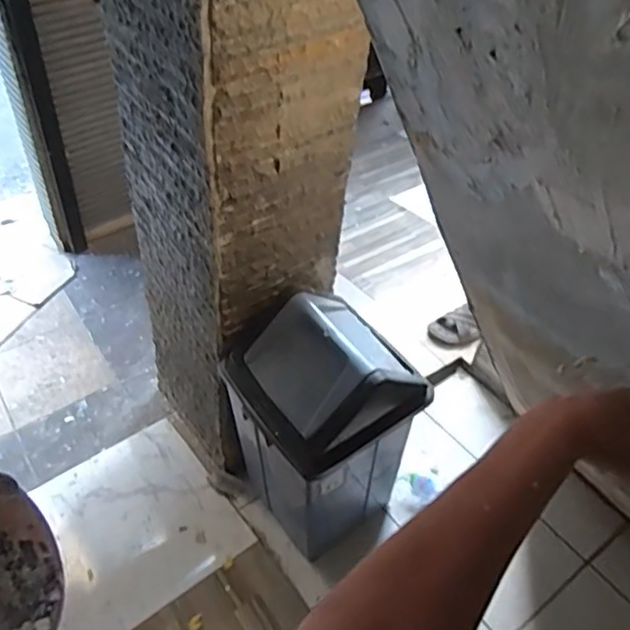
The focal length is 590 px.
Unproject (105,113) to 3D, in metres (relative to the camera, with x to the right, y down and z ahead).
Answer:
(-0.715, -0.688, 1.950)

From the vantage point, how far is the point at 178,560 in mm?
1408

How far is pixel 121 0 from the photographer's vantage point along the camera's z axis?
94.0 cm

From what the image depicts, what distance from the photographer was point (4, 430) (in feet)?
5.462

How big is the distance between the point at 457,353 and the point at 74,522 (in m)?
1.178

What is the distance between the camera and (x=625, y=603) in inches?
55.96

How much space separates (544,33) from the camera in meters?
0.336

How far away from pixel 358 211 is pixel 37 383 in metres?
1.390

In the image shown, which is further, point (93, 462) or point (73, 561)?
point (93, 462)

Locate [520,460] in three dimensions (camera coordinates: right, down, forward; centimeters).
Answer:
(15.0, 10.6, 45.2)

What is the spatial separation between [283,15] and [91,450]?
1.304m

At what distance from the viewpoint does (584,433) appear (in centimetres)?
46.1

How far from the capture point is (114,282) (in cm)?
218.6

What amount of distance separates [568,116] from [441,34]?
10.4 cm

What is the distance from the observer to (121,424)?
1.733 meters

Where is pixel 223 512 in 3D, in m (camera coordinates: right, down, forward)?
(-0.233, 0.499, 1.515)

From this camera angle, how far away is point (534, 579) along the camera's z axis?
4.781 ft

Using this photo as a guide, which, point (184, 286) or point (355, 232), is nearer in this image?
point (184, 286)

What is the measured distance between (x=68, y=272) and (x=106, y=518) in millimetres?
1042

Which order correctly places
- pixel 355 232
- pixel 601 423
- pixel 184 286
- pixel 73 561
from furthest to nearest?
pixel 355 232
pixel 73 561
pixel 184 286
pixel 601 423

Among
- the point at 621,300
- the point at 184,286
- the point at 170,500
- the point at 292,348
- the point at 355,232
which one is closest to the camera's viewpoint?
the point at 621,300

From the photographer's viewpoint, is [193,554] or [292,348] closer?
[292,348]

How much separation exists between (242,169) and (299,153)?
12.1 centimetres
